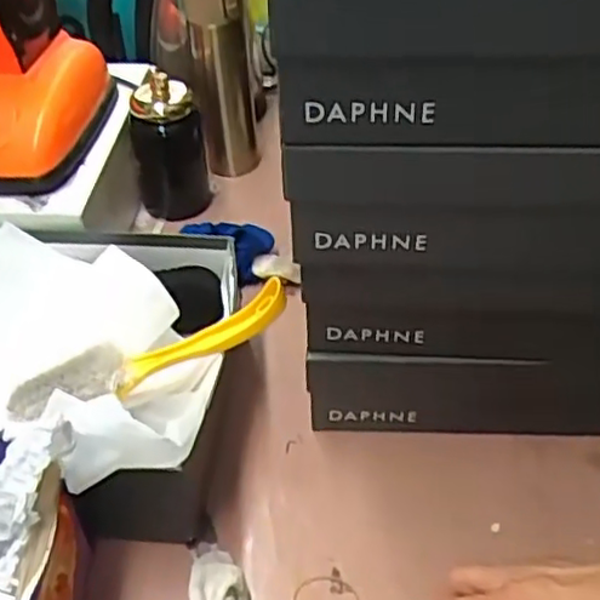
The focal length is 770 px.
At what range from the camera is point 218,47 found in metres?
0.819

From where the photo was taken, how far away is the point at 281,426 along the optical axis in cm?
65.2

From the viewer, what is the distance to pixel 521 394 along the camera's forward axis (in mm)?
608

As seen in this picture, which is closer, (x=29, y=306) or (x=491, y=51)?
(x=491, y=51)

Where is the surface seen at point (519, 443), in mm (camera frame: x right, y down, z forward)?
(180, 118, 634)

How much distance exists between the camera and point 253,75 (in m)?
0.870

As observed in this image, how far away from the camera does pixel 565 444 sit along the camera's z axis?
2.095 ft

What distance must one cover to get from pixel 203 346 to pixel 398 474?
192mm

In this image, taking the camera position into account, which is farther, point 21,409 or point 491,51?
point 21,409

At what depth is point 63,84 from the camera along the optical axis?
0.783 meters

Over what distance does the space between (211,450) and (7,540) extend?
182 mm

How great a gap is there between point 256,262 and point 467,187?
0.341 m

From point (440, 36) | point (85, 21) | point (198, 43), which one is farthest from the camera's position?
point (85, 21)

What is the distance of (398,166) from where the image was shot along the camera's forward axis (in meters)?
0.457

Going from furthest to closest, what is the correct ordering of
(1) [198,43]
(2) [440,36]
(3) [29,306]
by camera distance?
1. (1) [198,43]
2. (3) [29,306]
3. (2) [440,36]

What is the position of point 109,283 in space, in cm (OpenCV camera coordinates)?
(-17.5, -1.5, 70.9)

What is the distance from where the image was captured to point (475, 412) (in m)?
0.631

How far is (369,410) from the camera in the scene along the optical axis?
0.634 m

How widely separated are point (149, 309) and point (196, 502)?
0.615 ft

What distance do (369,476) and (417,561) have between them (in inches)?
3.13

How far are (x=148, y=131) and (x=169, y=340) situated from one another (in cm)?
22.2

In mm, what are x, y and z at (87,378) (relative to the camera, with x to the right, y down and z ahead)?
(-156, 58, 564)

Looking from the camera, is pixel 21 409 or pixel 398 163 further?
pixel 21 409
